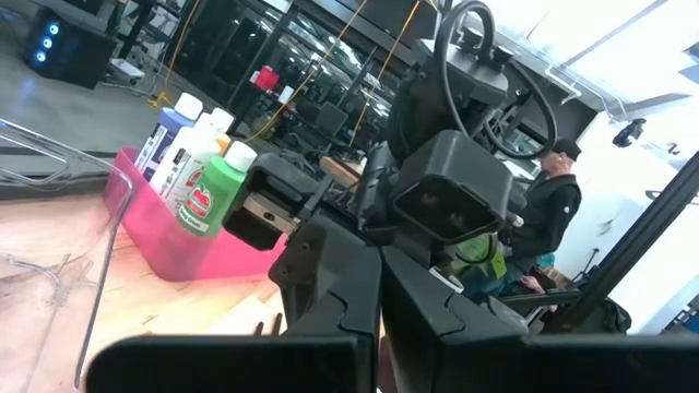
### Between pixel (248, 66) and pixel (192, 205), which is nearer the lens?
Pixel (192, 205).

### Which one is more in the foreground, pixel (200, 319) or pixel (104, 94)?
Pixel (200, 319).

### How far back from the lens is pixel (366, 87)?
13.9 feet.

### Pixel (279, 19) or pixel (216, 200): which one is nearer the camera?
Pixel (216, 200).

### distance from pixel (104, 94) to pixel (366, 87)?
9.1 feet.

